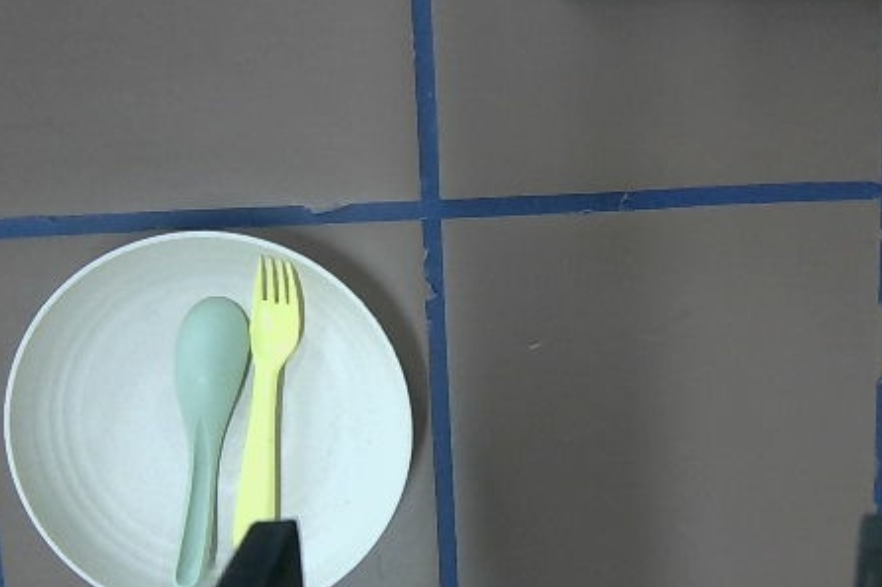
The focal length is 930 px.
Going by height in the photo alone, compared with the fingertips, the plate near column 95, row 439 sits higher.
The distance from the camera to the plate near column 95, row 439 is 47 cm.
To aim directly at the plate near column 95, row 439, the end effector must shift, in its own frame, down.
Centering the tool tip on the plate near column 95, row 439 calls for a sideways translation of 23 cm to the left.
